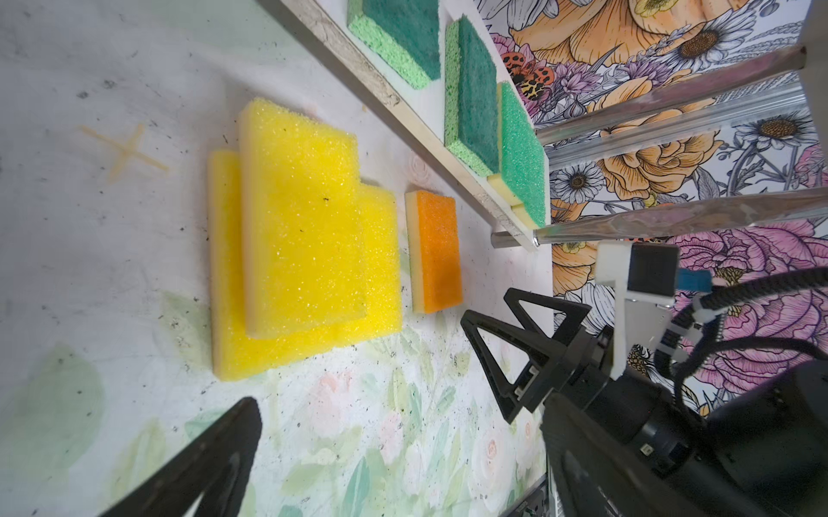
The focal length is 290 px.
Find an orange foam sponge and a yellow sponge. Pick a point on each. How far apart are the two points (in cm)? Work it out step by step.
Orange foam sponge: at (429, 209), depth ~ 30.2 cm
Yellow sponge: at (300, 162), depth ~ 16.4 cm
Offset in the image plane ~ 8.5 cm
Depth offset = 30.2 - 16.4 = 13.8 cm
Total distance = sqrt(offset in the image plane**2 + depth offset**2) = sqrt(8.5**2 + 13.8**2) = 16.2 cm
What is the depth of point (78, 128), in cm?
12.9
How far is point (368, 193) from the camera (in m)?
0.233
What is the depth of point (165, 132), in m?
0.153
